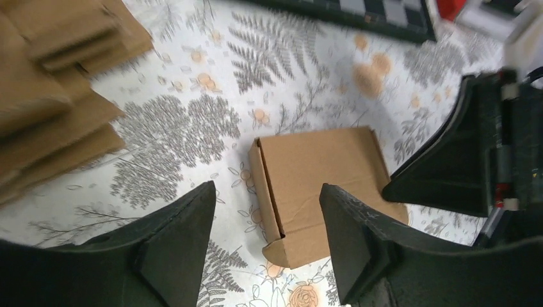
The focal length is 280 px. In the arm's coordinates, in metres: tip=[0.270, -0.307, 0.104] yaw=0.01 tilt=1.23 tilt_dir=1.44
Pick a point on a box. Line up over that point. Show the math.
Box: at (298, 161)
Spot straight below the gripper: (228, 211)
Error right in the image ≈ 0.051 m
Error up in the image ≈ 0.042 m
Image right, in the arm's axes = (cos(yaw), sin(yaw)) = (cos(0.01), sin(0.01)) = (1.000, 0.010)
Image up, in the arm's axes = (-sin(yaw), cos(yaw)) = (-0.010, 1.000)
Move = error right × image right + error up × image up = 0.051 × (1.000, 0.010) + 0.042 × (-0.010, 1.000) = (0.051, 0.043) m
Goal = tip + move = (0.270, -0.307) + (0.051, 0.043) = (0.321, -0.264) m
Distance to move = √(0.051² + 0.043²) = 0.067 m
Lined up to begin with (within 0.02 m)? 0.067 ≥ 0.02, so no
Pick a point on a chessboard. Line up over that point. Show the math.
Chessboard: at (396, 18)
Spot straight below the gripper: (228, 211)
Error right in the image ≈ 0.200 m
Error up in the image ≈ 0.255 m
Image right, in the arm's axes = (cos(yaw), sin(yaw)) = (cos(0.01), sin(0.01)) = (1.000, 0.010)
Image up, in the arm's axes = (-sin(yaw), cos(yaw)) = (-0.010, 1.000)
Move = error right × image right + error up × image up = 0.200 × (1.000, 0.010) + 0.255 × (-0.010, 1.000) = (0.197, 0.257) m
Goal = tip + move = (0.270, -0.307) + (0.197, 0.257) = (0.467, -0.050) m
Distance to move = √(0.197² + 0.257²) = 0.324 m
Lined up to begin with (within 0.02 m)? 0.324 ≥ 0.02, so no
